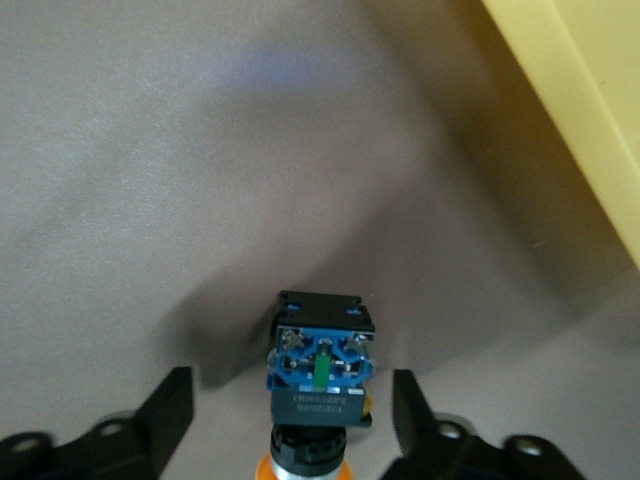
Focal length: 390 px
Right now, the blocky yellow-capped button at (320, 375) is 4 cm from the gripper tips.
